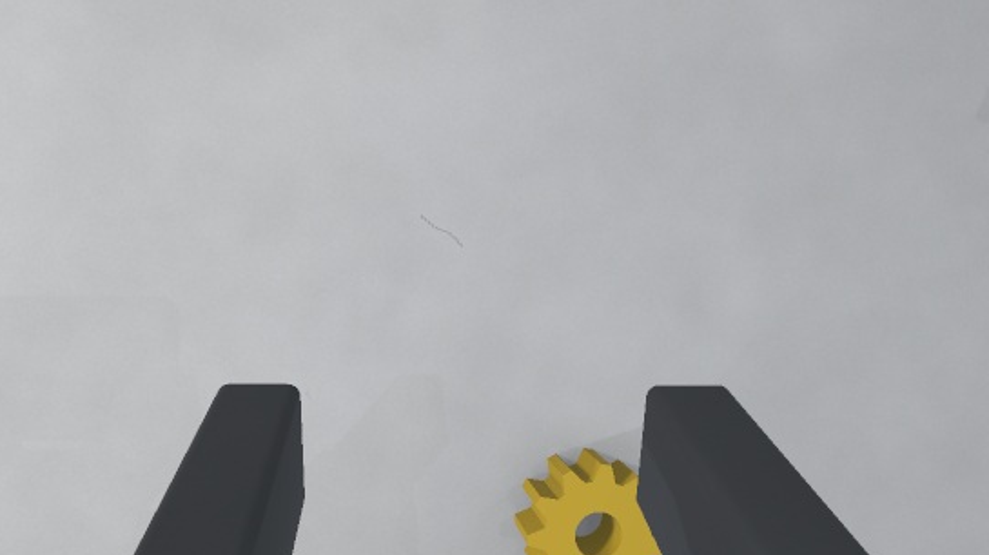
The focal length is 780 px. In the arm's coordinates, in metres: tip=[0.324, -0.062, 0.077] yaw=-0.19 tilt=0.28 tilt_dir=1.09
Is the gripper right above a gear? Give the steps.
Gear: pixel (599, 548)
Going straight down, the gripper lands at: (415, 351)
Error right in the picture: about 0.051 m
Error up in the picture: about -0.054 m
Picture right, in the arm's axes = (cos(yaw), sin(yaw)) = (cos(-0.19), sin(-0.19)) = (0.982, -0.189)
Picture up, in the arm's axes = (-sin(yaw), cos(yaw)) = (0.189, 0.982)
Move = error right * picture right + error up * picture up = 0.051 * (0.982, -0.189) + (-0.054) * (0.189, 0.982) = (0.040, -0.063) m
Goal = tip + move = (0.324, -0.062) + (0.040, -0.063) = (0.364, -0.125) m
Length of the move = sqrt(0.040^2 + (-0.063)^2) = 0.075 m
Lined up (within 0.02 m)? 0.075 >= 0.02, so no
